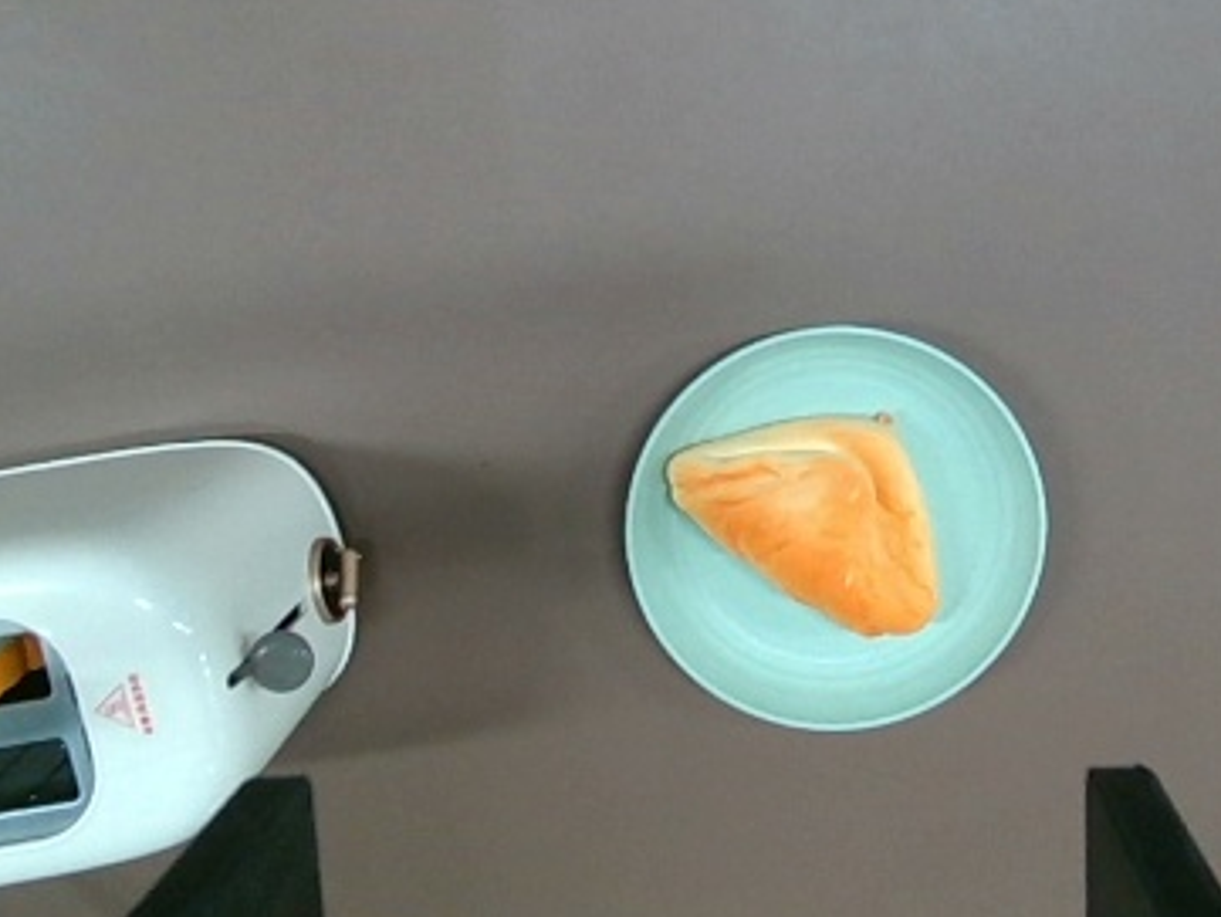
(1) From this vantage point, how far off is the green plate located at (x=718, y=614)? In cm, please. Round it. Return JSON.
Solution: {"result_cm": 64}
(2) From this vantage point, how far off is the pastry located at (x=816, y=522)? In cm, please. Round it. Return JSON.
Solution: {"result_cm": 59}
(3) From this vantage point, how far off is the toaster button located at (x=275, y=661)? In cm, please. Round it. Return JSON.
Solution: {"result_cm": 50}
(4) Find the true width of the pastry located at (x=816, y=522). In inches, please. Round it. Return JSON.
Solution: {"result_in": 4}
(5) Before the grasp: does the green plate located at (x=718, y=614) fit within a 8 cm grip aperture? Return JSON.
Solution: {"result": false}
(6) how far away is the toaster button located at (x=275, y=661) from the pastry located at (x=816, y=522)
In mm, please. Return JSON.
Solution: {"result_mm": 233}
